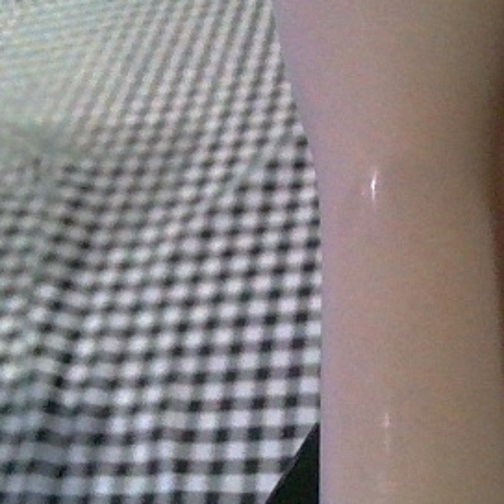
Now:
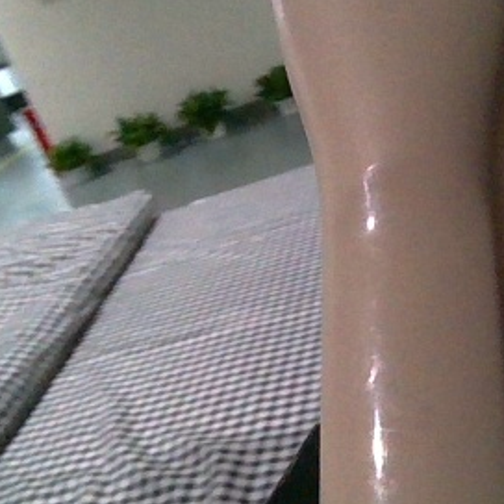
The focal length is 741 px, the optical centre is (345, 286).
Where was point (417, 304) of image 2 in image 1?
moved
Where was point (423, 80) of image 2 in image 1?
moved
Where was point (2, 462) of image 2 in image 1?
out of view
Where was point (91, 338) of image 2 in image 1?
out of view
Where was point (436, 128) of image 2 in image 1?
moved
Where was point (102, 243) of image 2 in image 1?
out of view
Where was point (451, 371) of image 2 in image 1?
moved
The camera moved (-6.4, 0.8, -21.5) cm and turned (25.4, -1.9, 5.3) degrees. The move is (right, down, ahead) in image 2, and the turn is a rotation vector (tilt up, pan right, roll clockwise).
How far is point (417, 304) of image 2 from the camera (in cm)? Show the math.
Match in image 1: it moved, so can't triangulate
Depth by eye ≈ 8.0 cm
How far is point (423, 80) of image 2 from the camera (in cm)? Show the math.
Match in image 1: it moved, so can't triangulate
Depth by eye ≈ 9.0 cm
